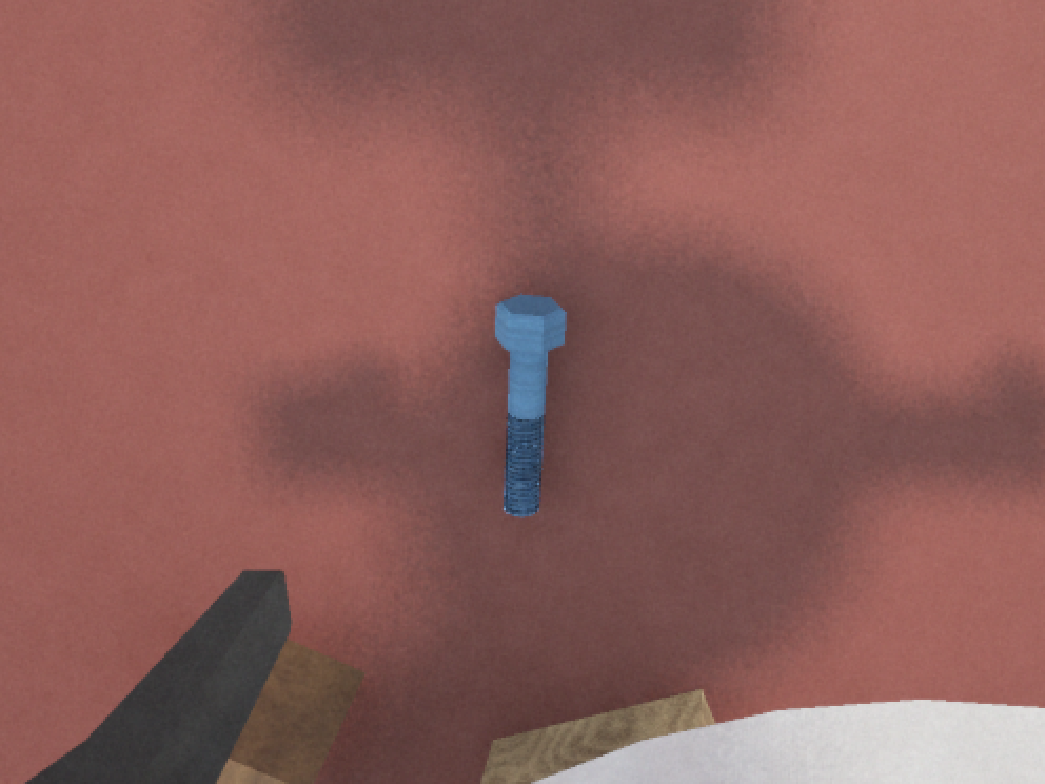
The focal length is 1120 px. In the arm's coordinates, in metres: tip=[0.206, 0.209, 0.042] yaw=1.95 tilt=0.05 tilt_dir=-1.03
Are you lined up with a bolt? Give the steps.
Bolt: pixel (527, 393)
Where the gripper would land: (764, 249)
Gap right in the image ≈ -0.049 m
Gap up in the image ≈ -0.028 m
Image right, in the arm's axes = (cos(yaw), sin(yaw)) = (cos(1.95), sin(1.95)) = (-0.370, 0.929)
Image up, in the arm's axes = (-sin(yaw), cos(yaw)) = (-0.929, -0.370)
Move = gap right * image right + gap up * image up = -0.049 * (-0.370, 0.929) + (-0.028) * (-0.929, -0.370) = (0.044, -0.035) m
New position = tip + move = (0.206, 0.209) + (0.044, -0.035) = (0.250, 0.174) m
Length of the move = sqrt(0.044^2 + (-0.035)^2) = 0.056 m
Lined up (within 0.02 m)? 0.056 >= 0.02, so no
